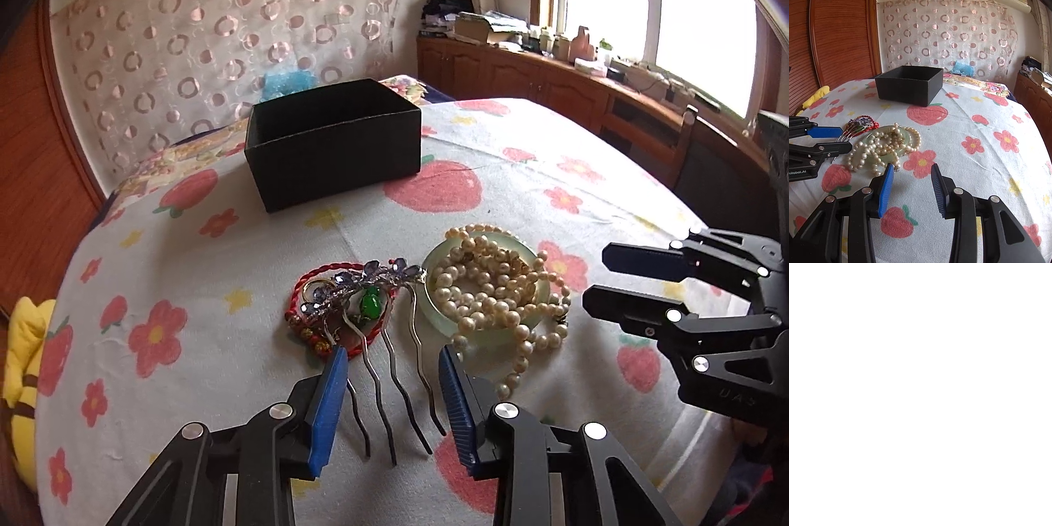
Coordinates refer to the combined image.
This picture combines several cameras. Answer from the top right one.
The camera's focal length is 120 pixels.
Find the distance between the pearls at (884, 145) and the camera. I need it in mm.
About 167 millimeters.
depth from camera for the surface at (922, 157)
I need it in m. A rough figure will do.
Somewhere near 0.16 meters.
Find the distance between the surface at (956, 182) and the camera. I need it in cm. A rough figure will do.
The surface at (956, 182) sits about 13 centimeters away.
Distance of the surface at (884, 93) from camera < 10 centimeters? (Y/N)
N
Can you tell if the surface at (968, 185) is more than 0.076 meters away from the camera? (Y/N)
Y
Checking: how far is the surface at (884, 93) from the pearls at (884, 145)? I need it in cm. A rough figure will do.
Best guess: 15 centimeters.
